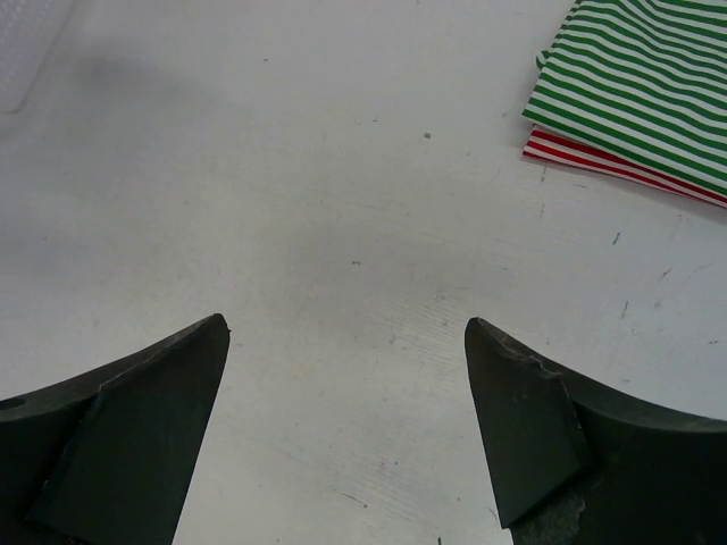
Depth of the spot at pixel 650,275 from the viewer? about 35.2 cm
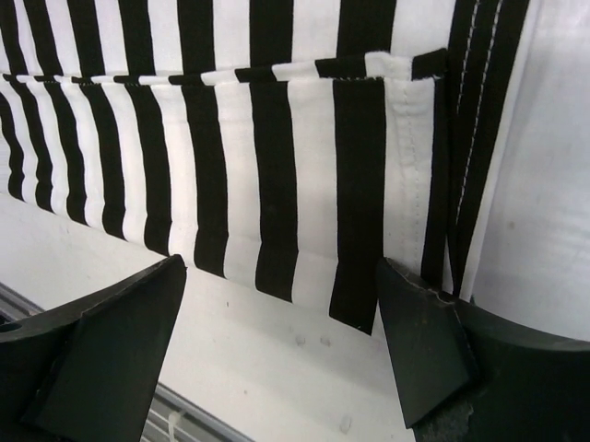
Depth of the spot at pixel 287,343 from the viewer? about 19.4 cm
